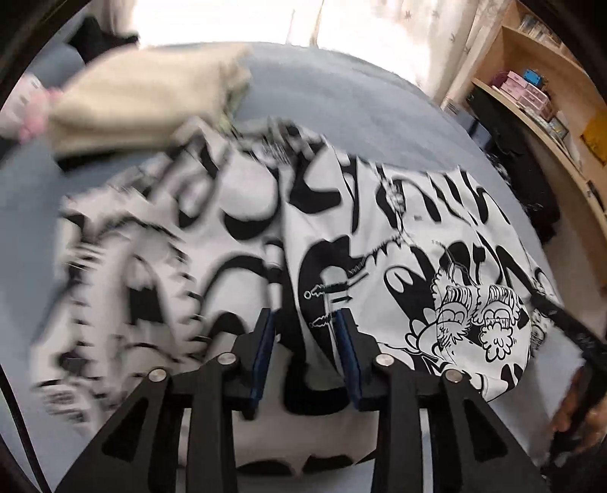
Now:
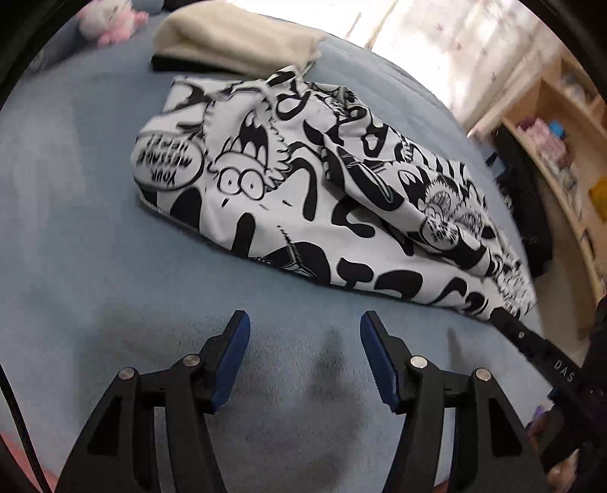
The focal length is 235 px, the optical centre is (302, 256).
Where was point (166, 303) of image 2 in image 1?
out of view
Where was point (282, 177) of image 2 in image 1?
hidden
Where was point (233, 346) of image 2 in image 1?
on the gripper
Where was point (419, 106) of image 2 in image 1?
[383, 96]
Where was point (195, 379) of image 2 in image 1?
on the gripper
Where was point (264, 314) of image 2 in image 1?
out of view
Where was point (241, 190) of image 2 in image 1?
hidden
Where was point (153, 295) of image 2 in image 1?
out of view
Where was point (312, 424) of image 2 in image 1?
out of view
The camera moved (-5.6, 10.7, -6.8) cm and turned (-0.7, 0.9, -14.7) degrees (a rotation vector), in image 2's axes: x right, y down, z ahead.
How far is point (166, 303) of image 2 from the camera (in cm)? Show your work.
Same point in image 1: out of view, so can't triangulate
Depth ≈ 12.0 cm
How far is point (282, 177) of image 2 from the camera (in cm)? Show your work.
Same point in image 1: hidden, so can't triangulate
Depth ≈ 18.2 cm
